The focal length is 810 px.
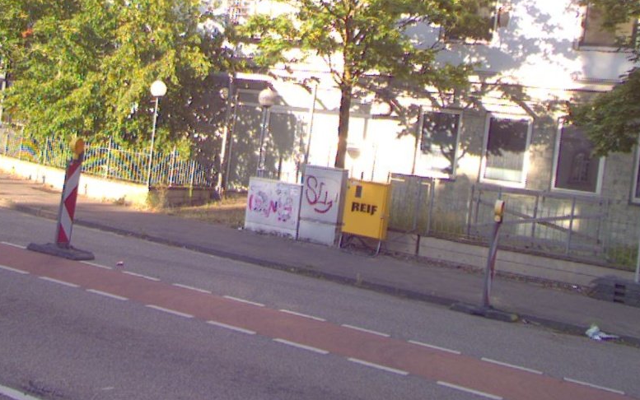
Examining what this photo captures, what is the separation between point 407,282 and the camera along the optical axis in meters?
12.6

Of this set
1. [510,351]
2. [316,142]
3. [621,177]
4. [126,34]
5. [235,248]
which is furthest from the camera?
[316,142]

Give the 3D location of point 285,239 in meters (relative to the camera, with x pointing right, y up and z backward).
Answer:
(-0.70, -0.70, -15.42)

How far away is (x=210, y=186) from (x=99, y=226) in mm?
8251

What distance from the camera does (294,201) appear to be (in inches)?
609

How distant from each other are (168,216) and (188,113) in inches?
151

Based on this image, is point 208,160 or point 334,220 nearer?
point 334,220

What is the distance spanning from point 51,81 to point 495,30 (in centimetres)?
1179

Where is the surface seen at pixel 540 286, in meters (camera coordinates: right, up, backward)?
(3.48, -1.31, -13.89)

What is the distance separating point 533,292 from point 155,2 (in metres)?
10.7

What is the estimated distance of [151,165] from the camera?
2079 centimetres

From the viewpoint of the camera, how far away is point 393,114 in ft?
67.8

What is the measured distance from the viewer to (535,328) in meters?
10.8

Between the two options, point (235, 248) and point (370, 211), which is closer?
point (235, 248)

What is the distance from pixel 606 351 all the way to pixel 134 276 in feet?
17.8

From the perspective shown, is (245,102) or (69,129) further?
(245,102)

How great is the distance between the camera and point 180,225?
15.5 metres

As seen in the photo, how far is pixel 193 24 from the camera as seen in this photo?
1974cm

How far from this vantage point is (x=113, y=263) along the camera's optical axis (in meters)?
10.3

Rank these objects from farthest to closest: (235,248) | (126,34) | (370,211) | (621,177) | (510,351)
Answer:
(621,177), (126,34), (370,211), (235,248), (510,351)

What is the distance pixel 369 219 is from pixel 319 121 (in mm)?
7194

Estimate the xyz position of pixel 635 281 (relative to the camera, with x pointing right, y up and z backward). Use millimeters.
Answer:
(4695, -1167, -13311)

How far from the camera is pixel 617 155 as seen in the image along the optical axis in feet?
62.3
